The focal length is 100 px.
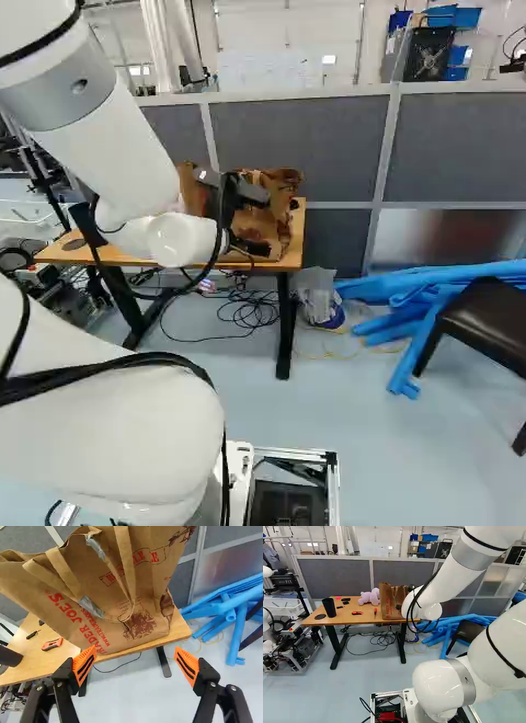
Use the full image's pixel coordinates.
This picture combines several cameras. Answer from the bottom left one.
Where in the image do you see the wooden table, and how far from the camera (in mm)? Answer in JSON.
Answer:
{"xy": [36, 667], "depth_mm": 430}

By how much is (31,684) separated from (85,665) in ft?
3.992

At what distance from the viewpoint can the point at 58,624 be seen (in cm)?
25.2

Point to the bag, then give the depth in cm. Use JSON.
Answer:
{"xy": [144, 604], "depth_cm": 30.9}

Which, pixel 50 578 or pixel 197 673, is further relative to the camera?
pixel 50 578

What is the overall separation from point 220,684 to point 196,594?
876 millimetres

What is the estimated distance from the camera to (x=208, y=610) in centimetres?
75.0

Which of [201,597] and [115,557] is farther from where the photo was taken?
[201,597]

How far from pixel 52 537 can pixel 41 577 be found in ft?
2.001

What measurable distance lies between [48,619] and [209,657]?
1.161 metres

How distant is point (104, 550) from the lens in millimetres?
170

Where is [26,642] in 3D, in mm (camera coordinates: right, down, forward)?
(-638, 83, 556)

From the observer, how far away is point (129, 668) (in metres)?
1.030

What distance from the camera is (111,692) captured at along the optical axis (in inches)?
36.95

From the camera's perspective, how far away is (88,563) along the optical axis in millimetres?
182

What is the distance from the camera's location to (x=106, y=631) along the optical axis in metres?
0.316

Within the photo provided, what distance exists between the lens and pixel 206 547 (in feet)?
2.396

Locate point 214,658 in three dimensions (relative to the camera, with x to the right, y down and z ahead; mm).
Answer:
(727, 278, 887)

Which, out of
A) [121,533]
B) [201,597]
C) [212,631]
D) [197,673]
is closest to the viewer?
[197,673]
